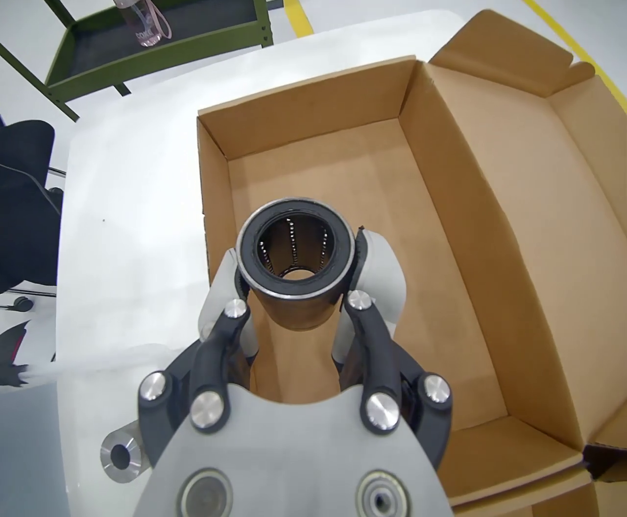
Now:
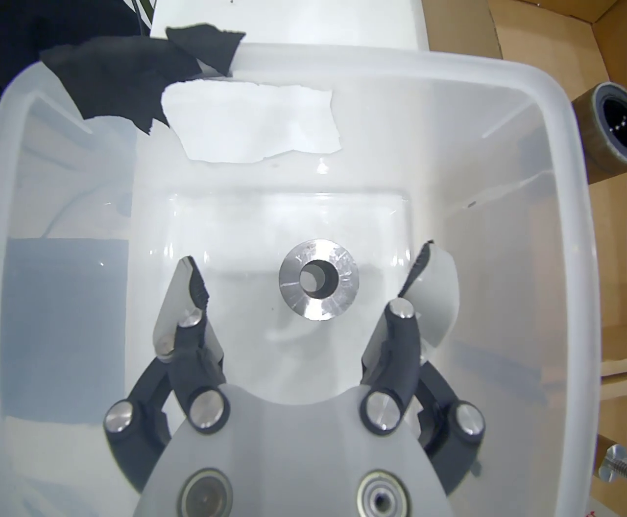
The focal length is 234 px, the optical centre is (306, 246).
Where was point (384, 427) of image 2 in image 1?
on the gripper
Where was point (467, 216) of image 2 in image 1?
hidden
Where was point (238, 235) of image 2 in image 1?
[115, 402]
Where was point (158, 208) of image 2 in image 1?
[70, 388]
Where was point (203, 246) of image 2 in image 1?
[96, 412]
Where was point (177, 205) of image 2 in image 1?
[80, 384]
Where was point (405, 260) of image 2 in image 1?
hidden
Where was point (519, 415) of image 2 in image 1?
out of view
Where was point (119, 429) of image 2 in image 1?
on the gripper
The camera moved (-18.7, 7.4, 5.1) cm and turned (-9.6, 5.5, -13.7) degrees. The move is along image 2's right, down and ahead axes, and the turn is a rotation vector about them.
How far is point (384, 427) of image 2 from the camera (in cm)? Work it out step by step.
In image 1: it moves with the camera, so can't triangulate
Depth by eye: about 5.2 cm
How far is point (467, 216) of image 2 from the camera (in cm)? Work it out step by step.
In image 1: hidden, so can't triangulate
Depth by eye: about 11.3 cm
